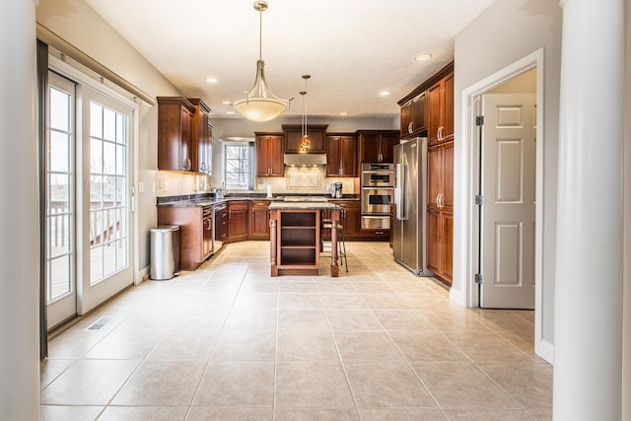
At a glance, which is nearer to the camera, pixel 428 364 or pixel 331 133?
pixel 428 364

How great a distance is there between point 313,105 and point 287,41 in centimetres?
313

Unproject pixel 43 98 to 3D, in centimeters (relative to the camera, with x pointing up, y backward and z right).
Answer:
(72, -231, -173)

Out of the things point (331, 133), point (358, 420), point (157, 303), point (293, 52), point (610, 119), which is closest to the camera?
point (610, 119)

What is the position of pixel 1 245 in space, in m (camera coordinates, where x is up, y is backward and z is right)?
(-0.11, -1.17, -1.01)

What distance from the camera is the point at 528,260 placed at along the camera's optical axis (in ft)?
11.0

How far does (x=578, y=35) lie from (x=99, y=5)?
348cm

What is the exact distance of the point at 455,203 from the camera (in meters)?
3.64

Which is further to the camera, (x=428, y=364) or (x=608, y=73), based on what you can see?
(x=428, y=364)

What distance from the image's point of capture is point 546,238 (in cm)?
241

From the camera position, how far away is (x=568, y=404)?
130 cm

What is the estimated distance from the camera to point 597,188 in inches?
48.7

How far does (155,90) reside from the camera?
15.5 feet

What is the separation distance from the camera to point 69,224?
3016 mm

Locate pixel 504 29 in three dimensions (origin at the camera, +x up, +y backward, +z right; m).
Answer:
(1.42, -2.84, 1.48)

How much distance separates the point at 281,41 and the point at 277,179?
468 centimetres

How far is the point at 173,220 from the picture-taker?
4.89m

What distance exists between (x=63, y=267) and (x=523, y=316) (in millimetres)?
3939

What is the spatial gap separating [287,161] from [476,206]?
5.10 m

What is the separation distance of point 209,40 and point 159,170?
188 centimetres

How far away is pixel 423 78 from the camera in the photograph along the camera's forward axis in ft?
17.1

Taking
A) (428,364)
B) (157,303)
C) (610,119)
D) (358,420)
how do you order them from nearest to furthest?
1. (610,119)
2. (358,420)
3. (428,364)
4. (157,303)

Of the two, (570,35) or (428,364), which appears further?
(428,364)
